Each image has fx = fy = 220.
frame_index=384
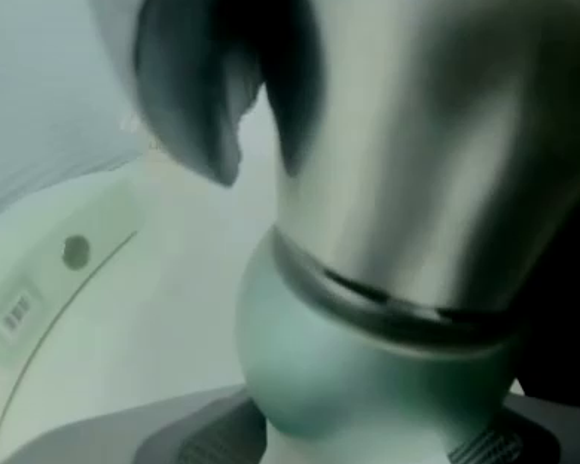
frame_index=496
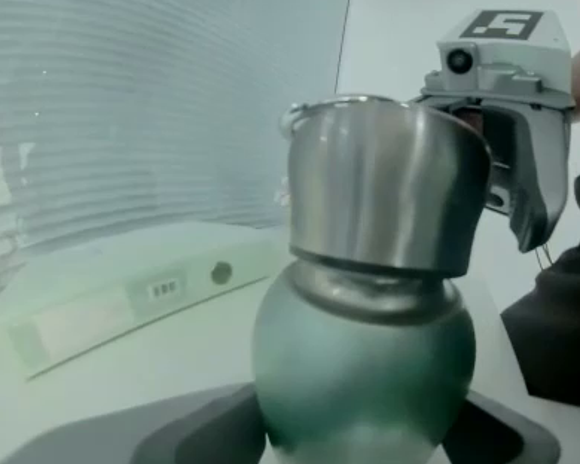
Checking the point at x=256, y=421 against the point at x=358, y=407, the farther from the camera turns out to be the point at x=256, y=421.
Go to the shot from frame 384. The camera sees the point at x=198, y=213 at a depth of 10.8 in.
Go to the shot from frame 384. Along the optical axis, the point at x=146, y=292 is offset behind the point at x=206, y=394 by 4.1 in.
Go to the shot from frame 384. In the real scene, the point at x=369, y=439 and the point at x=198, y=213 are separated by 10.8 in, point to point.
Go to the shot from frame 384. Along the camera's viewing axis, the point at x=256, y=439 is 2.5 in out.
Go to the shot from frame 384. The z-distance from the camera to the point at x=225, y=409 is 2.2 in.
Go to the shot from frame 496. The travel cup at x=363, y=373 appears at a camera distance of 2.0 in.
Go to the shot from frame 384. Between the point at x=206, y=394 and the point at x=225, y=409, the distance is 0.4 in.
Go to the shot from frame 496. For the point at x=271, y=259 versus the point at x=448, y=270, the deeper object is the point at x=271, y=259.
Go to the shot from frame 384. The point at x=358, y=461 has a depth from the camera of 1.8 in.
